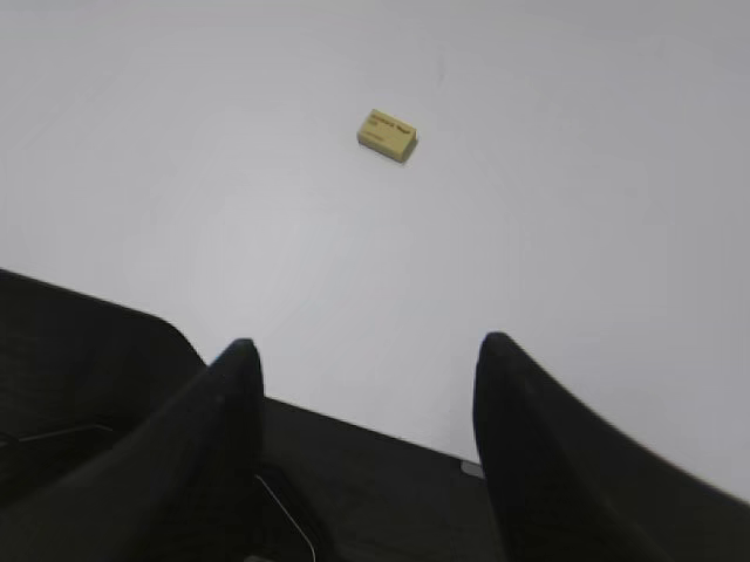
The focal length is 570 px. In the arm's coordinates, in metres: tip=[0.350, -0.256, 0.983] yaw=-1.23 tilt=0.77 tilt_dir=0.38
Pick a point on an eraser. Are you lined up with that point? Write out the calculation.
Eraser: pixel (383, 134)
Where the gripper would land if lowered vertically: (380, 431)
Gap right in the picture ~ 0.006 m
Gap up in the picture ~ 0.177 m
Picture right, in the arm's axes = (cos(yaw), sin(yaw)) = (cos(-1.23), sin(-1.23)) = (0.334, -0.942)
Picture up, in the arm's axes = (-sin(yaw), cos(yaw)) = (0.942, 0.334)
Move = gap right * picture right + gap up * picture up = 0.006 * (0.334, -0.942) + 0.177 * (0.942, 0.334) = (0.169, 0.053) m
New position = tip + move = (0.350, -0.256) + (0.169, 0.053) = (0.519, -0.203) m
Distance to move = sqrt(0.169**2 + 0.053**2) = 0.177 m
Lined up (within 0.02 m)? 0.177 >= 0.02, so no
